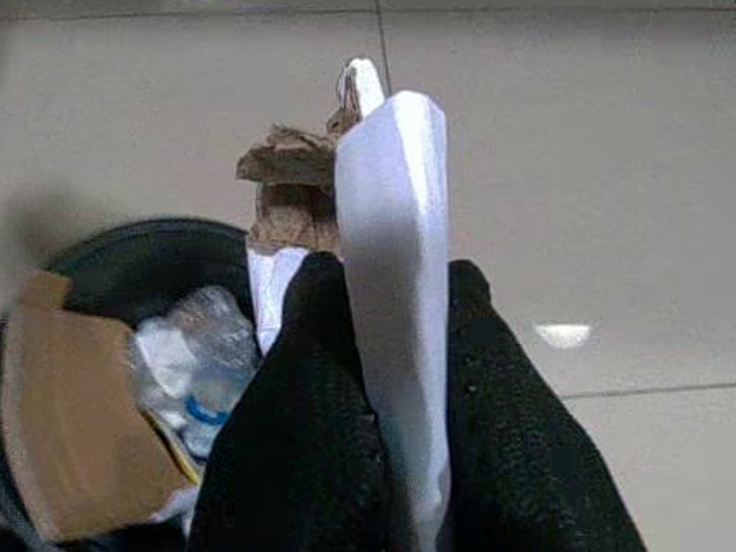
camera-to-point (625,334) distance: 0.775 m.
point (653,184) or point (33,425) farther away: Point (653,184).
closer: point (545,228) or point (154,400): Point (154,400).
